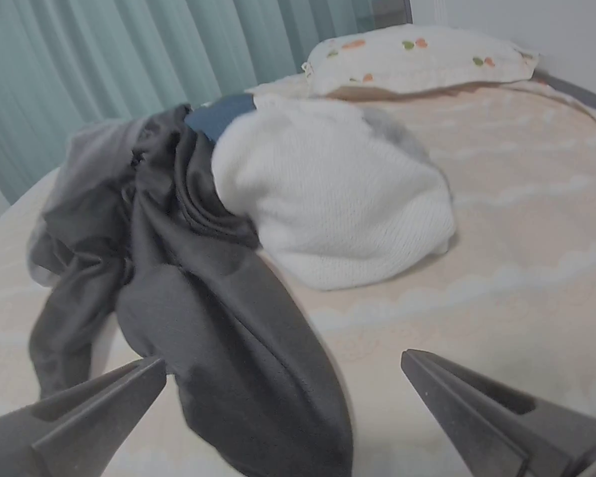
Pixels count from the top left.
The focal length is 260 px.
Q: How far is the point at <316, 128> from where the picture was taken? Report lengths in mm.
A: 152 millimetres
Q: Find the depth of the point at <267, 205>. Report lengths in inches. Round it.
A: 6 inches
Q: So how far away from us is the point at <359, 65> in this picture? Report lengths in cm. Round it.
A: 39 centimetres
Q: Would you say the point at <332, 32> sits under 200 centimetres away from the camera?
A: Yes
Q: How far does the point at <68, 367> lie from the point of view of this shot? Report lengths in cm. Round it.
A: 12 centimetres
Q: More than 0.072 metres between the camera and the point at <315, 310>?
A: Yes
